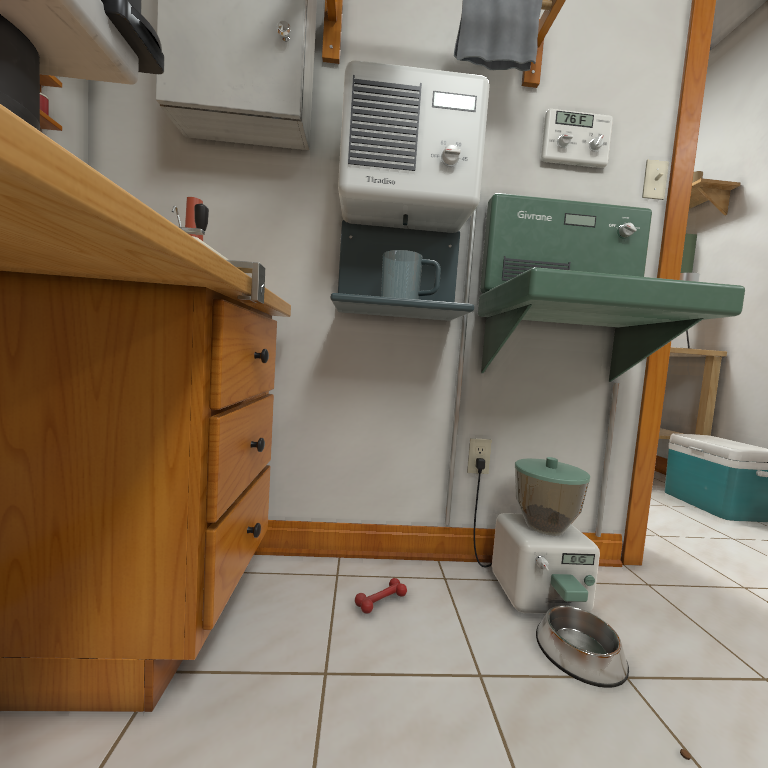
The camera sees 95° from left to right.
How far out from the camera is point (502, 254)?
1.049 m

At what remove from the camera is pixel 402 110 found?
0.844 meters

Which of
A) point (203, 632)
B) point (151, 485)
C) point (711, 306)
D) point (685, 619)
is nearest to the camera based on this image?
point (151, 485)

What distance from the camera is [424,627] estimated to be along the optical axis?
86.1 cm

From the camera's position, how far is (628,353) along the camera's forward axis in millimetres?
1080

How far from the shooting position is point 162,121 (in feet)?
3.351

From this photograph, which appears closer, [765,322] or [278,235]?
[278,235]

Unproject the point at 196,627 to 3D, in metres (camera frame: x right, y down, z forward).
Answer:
(-0.328, 0.426, 0.616)

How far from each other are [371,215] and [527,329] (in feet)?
1.958

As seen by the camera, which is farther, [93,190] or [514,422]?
[514,422]

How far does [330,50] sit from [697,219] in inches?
98.23

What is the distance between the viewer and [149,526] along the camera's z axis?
0.594m

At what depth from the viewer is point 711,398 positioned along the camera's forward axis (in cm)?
204.6

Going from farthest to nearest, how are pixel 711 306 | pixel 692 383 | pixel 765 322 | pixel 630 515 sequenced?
1. pixel 692 383
2. pixel 765 322
3. pixel 630 515
4. pixel 711 306

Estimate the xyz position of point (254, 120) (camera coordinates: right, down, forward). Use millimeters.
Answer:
(-342, -696, 930)

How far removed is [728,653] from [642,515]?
0.403 m

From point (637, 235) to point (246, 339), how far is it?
116.4 centimetres

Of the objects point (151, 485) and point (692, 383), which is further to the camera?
point (692, 383)

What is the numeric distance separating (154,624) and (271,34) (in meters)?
1.325

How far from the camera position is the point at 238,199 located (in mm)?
1050

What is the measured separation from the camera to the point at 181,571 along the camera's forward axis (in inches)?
23.76

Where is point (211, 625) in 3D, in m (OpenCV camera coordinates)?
(-0.312, 0.437, 0.636)

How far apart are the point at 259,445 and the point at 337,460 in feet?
1.262
